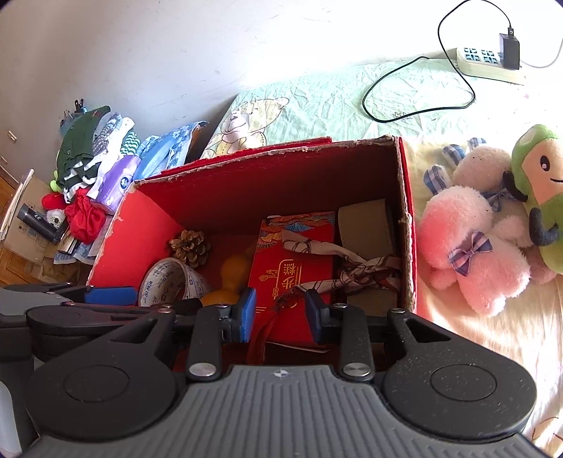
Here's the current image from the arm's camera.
Depth to the patterned ribbon near (352, 271), please. (in mm) Tell me briefly. Around 183mm.
From the patterned ribbon near (352, 271), how far is the pine cone near (189, 247), in mm? Tell me briefly. Looks like 194mm.
For the pale green sheet near (334, 102) and the brown tape roll near (195, 284), whose distance to the camera is larger? Answer in a sentence. That's the pale green sheet.
Could you check which is nearer to the camera, the pine cone near (189, 247) or the red cardboard box near (119, 229)? Answer in a sentence. The red cardboard box is nearer the lens.
Say whether the orange gourd near (229, 278) is located less than 110mm from the camera that shot this. Return a boolean. false
Q: distance between the brown tape roll near (195, 284) and the orange gourd near (229, 278), in mm? Answer in a sentence. It's about 35mm.
Say the depth of the red gift box near (292, 254). (in mm) Tell me briefly. 225mm from the camera.
How much distance separates the camera from the spot at pixel (96, 203), in mm? Answer in a sentence. The camera is 481mm from the spot at pixel (96, 203).
